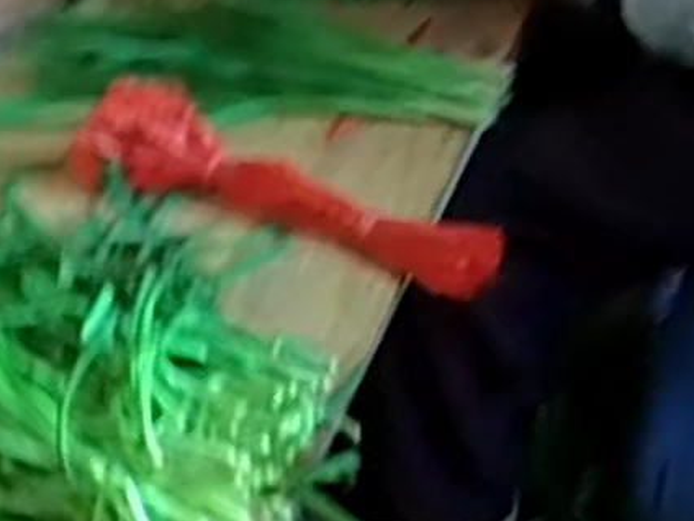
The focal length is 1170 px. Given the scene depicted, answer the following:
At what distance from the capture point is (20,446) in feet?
1.582

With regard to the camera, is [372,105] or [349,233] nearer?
[349,233]

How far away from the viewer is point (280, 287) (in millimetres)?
769

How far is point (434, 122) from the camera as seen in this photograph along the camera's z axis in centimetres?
98.4

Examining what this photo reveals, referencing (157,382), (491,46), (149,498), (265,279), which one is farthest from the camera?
(491,46)

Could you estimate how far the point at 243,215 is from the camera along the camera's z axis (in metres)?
0.855

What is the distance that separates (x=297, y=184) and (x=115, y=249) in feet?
0.458

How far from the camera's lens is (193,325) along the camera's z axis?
57.9cm

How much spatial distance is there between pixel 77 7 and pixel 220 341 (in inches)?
29.15

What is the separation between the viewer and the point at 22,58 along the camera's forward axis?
1110 mm

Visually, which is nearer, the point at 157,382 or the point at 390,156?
the point at 157,382

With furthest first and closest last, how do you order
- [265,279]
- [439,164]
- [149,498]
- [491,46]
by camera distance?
[491,46], [439,164], [265,279], [149,498]

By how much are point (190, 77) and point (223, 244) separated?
25.9 centimetres

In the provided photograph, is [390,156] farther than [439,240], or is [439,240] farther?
[390,156]

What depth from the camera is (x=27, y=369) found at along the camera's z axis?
1.747 feet

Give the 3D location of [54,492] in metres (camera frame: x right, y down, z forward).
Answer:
(-0.120, 0.095, 0.482)

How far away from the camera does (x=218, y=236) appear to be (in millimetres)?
812

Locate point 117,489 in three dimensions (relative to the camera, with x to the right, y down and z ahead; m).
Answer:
(-0.091, 0.090, 0.464)

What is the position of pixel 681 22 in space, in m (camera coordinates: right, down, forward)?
(0.298, -0.213, 1.054)

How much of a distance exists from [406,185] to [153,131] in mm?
214

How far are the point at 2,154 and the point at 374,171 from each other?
11.69 inches

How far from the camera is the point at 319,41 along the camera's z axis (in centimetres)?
100.2

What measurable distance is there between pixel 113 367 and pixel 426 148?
0.496 metres
